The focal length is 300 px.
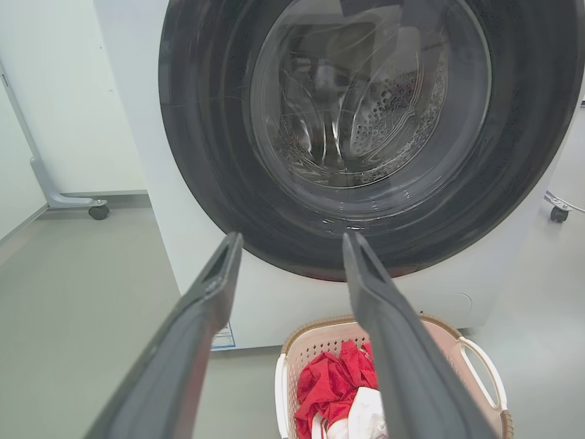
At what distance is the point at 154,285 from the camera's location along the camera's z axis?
787 mm

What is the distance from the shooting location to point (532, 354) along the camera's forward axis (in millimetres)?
613

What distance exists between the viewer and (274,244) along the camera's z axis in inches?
16.88

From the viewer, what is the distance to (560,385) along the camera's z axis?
552 millimetres

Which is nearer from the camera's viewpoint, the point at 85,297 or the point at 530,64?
the point at 530,64

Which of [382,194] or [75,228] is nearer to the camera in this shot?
[382,194]

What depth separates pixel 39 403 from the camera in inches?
20.17

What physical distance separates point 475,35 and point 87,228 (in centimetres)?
118.3

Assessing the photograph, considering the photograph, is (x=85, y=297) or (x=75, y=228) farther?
(x=75, y=228)

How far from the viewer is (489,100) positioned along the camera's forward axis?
0.373 metres

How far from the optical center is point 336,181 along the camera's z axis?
442mm

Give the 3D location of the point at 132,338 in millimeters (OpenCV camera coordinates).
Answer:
(-357, 266, 642)

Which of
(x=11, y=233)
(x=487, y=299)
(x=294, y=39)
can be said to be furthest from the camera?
(x=11, y=233)

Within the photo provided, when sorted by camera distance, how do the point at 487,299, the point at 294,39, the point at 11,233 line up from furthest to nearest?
the point at 11,233
the point at 487,299
the point at 294,39

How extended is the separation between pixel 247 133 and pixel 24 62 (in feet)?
3.329

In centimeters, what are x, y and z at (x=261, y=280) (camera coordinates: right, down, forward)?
(-5.2, 10.3, 49.7)

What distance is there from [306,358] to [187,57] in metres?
0.466

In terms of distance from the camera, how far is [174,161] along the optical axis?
366mm

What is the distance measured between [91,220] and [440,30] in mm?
1193

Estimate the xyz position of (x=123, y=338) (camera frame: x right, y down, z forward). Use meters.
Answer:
(-0.380, 0.266, 0.645)

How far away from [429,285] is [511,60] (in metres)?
0.358

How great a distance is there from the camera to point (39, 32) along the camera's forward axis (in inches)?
33.65

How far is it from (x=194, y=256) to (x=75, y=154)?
937 mm
